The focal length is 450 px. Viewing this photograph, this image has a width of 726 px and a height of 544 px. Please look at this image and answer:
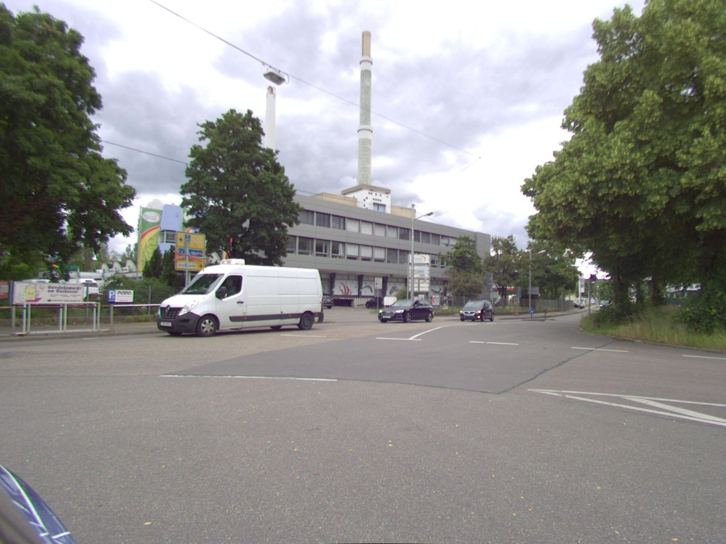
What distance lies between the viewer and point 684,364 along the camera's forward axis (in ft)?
32.2

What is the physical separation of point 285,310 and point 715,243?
51.7 feet

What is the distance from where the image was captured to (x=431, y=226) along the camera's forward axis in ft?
226

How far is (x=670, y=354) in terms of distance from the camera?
11.8m

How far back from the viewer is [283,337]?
14.8 meters

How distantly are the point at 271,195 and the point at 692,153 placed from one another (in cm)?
2057

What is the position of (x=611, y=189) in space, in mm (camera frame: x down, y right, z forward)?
(-2753, 8487, 15104)

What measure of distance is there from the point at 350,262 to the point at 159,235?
25661mm

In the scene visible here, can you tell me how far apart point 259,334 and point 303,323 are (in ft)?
6.94

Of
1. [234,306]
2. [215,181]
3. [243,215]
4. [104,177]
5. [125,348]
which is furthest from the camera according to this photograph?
[215,181]

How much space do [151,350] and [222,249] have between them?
61.8 ft

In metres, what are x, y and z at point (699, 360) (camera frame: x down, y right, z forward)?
(2.08, 8.19, 10.66)

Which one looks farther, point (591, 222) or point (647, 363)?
point (591, 222)

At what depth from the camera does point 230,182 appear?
26.2 m

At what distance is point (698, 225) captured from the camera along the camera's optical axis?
1572 cm

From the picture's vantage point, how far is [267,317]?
1617 cm

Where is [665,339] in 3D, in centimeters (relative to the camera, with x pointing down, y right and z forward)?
(231, 1060, 1542)

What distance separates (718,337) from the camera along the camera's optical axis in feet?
45.6

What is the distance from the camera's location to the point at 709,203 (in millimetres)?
14504

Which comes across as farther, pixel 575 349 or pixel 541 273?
pixel 541 273

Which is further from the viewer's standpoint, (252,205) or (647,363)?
(252,205)

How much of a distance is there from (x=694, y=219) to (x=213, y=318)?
1673 centimetres

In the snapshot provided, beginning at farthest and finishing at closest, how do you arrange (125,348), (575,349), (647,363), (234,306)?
(234,306), (575,349), (125,348), (647,363)
